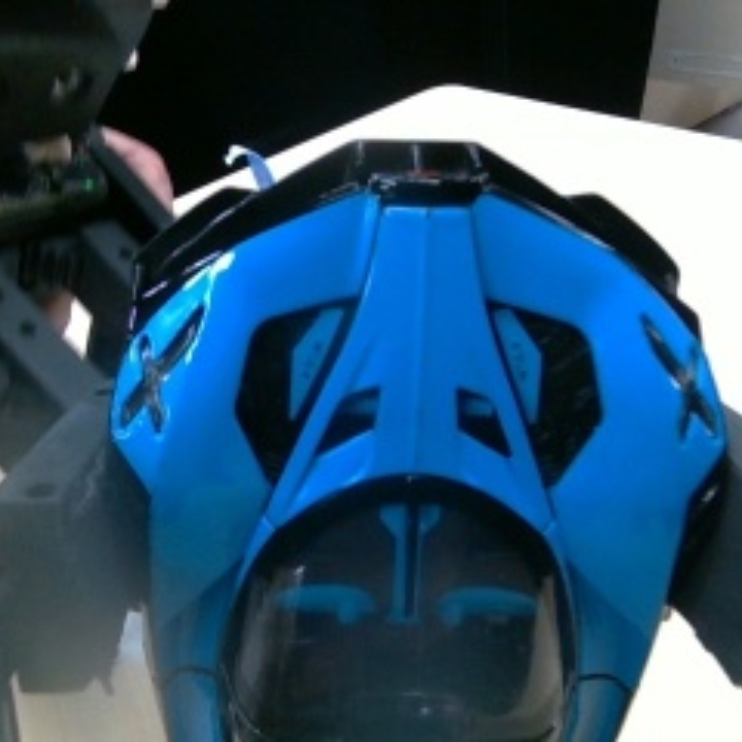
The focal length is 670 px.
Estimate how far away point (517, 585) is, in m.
0.07
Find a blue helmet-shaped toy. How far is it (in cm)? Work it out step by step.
Location: (415, 422)
Endpoints: (112, 442), (724, 442)
Apparent span = 724 - 112 = 612 px
Physical span ≈ 6.5 cm
Depth = focal length · physical span / apparent span = 670 · 6.5 / 612 = 7.1 cm
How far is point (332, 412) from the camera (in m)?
0.07
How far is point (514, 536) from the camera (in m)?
0.07
